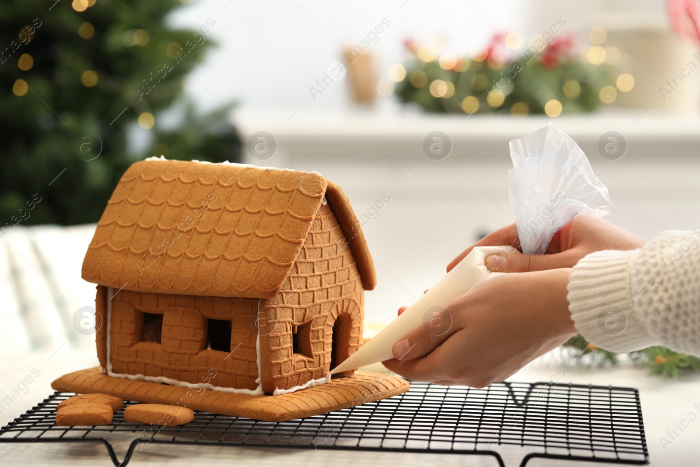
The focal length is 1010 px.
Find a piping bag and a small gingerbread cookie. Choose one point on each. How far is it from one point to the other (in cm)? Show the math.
Piping bag: at (536, 215), depth ≈ 65.0 cm
Small gingerbread cookie: at (159, 414), depth ≈ 62.1 cm
Offset across the image ≈ 26.7 cm
Depth offset = 65.0 − 62.1 = 2.9 cm
Straight-line distance = √(offset across the image² + depth offset²) = √(26.7² + 2.9²) = 26.9 cm
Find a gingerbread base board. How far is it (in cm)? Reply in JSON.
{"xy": [241, 403], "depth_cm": 63.2}
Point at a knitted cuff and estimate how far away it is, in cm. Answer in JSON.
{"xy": [607, 302], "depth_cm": 56.7}
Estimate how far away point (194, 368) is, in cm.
66.4
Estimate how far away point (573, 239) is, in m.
0.679
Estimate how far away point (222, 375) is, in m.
0.658
